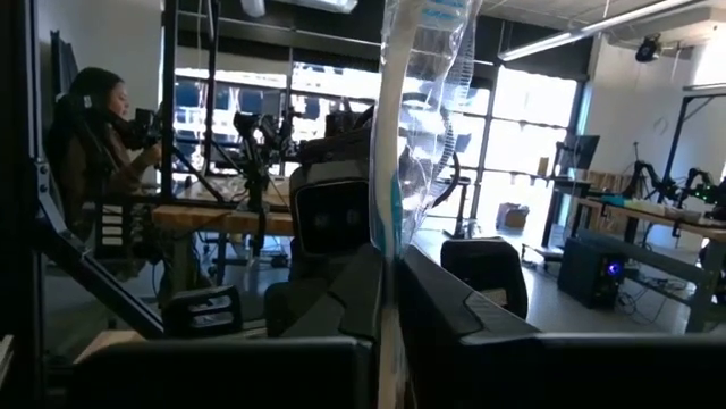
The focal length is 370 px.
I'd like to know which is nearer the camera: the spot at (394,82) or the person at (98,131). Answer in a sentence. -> In the depth comparison of the spot at (394,82) and the person at (98,131), the closer one is the spot at (394,82).
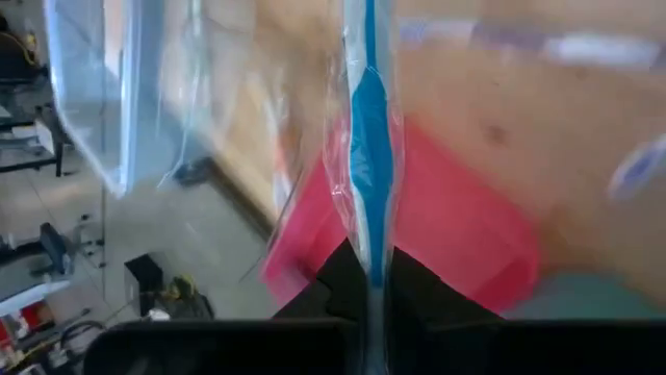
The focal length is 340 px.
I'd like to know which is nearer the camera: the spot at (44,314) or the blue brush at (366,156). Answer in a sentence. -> In the depth comparison of the spot at (44,314) and the blue brush at (366,156), the closer one is the blue brush at (366,156).
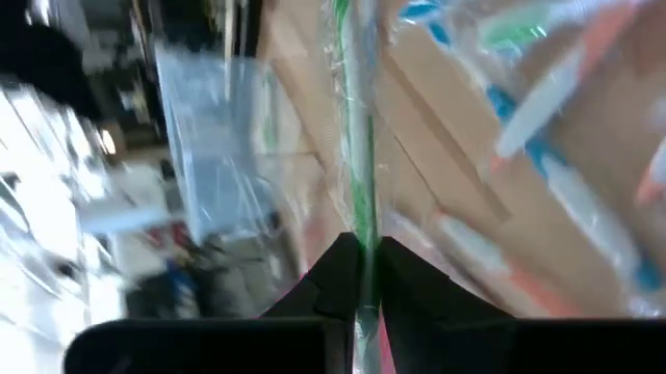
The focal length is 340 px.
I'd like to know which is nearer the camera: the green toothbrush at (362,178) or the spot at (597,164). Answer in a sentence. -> In the depth comparison of the green toothbrush at (362,178) and the spot at (597,164), the closer one is the green toothbrush at (362,178).
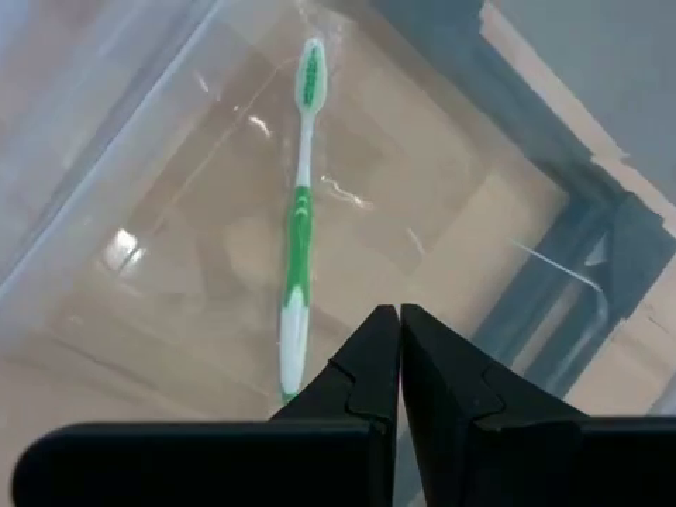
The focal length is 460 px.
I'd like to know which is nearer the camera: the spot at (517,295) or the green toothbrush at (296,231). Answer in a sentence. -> In the depth comparison of the spot at (517,295) and the green toothbrush at (296,231), the closer one is the green toothbrush at (296,231).
